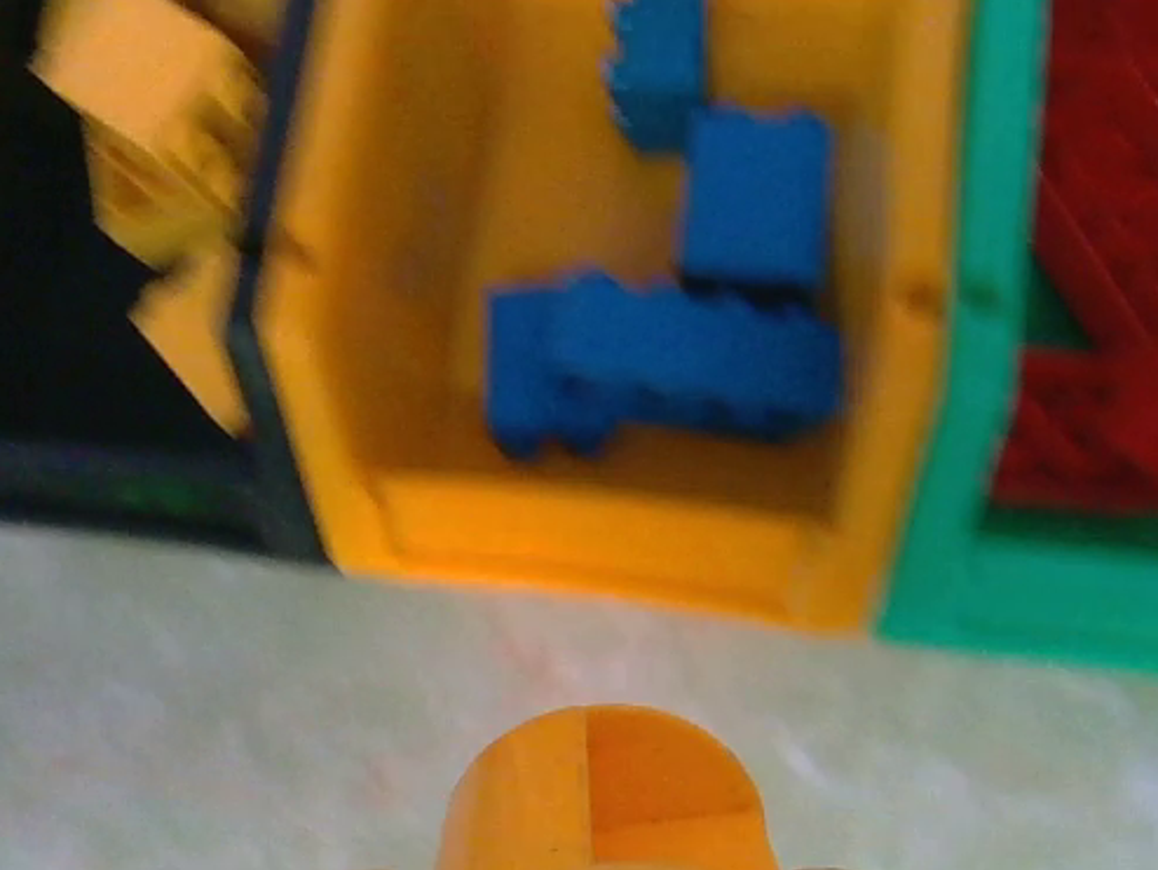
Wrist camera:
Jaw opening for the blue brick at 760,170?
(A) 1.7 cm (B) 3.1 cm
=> B
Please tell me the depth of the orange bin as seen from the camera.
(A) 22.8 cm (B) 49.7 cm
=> A
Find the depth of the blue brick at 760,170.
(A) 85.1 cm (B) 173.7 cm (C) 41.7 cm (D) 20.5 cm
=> D
